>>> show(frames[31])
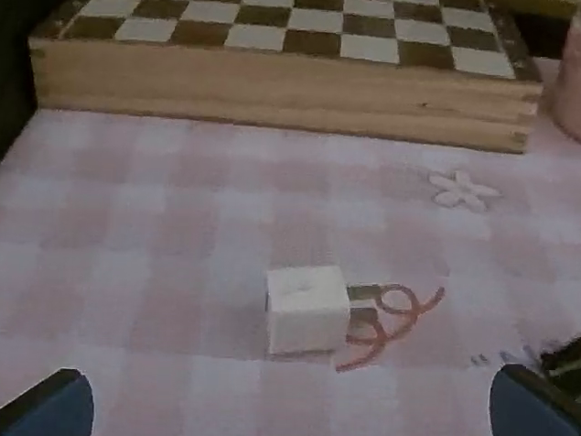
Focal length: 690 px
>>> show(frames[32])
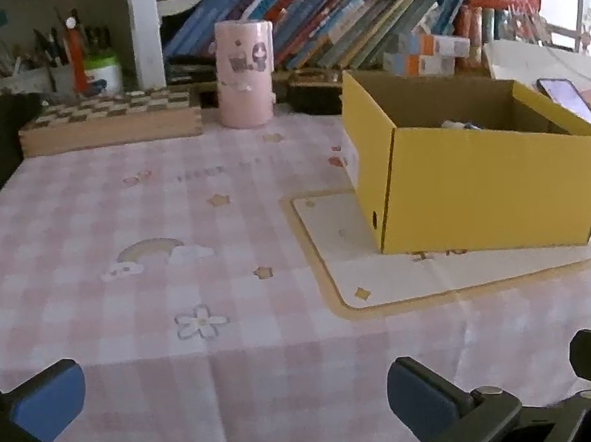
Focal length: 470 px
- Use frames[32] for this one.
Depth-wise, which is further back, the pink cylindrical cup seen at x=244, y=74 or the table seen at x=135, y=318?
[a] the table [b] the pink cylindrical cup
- [b]
